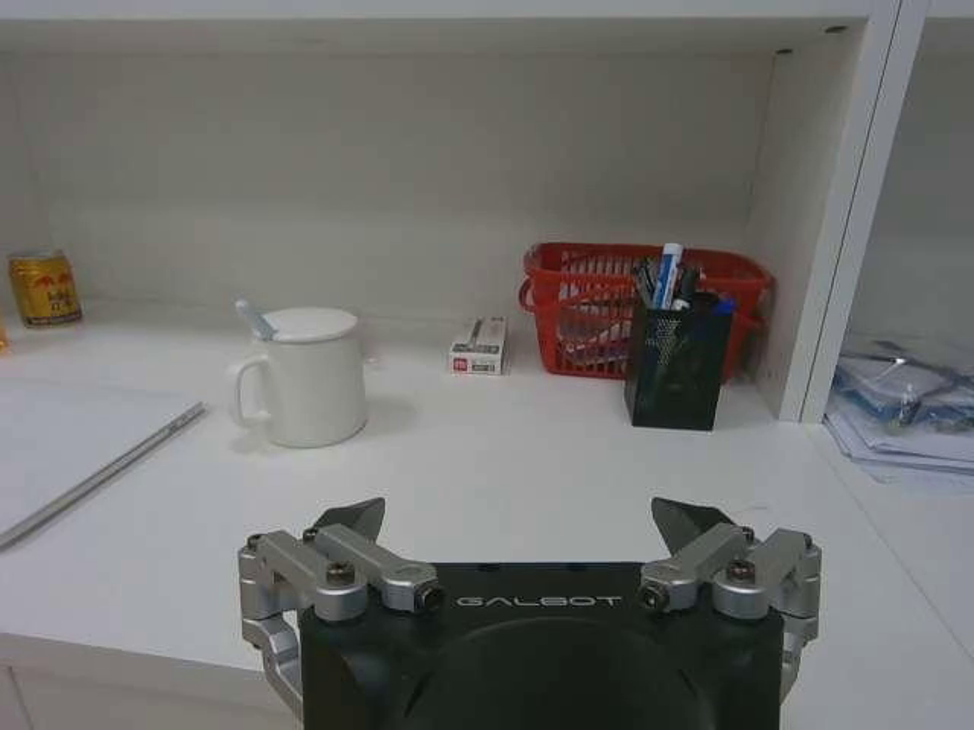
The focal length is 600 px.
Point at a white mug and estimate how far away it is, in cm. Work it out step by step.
Location: (305, 376)
Opposite edges: (299, 448), (302, 308)
Size in the image = √((302 − 299)² + (448 − 308)²) = 140 px
Actual size ≈ 11.6 cm
Distance = focal length × actual size / size in the image = 600 × 11.6 / 140 = 49.7 cm
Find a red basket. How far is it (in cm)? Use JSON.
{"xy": [594, 297], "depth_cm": 59.0}
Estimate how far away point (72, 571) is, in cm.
35.0
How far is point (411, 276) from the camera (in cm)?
80.7
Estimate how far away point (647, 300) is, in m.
0.533
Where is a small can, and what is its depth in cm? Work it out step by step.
Location: (44, 288)
Opposite edges: (35, 253), (52, 326)
Size in the image = √((52 − 35)² + (326 − 253)²) = 75 px
Actual size ≈ 9.1 cm
Distance = focal length × actual size / size in the image = 600 × 9.1 / 75 = 72.8 cm
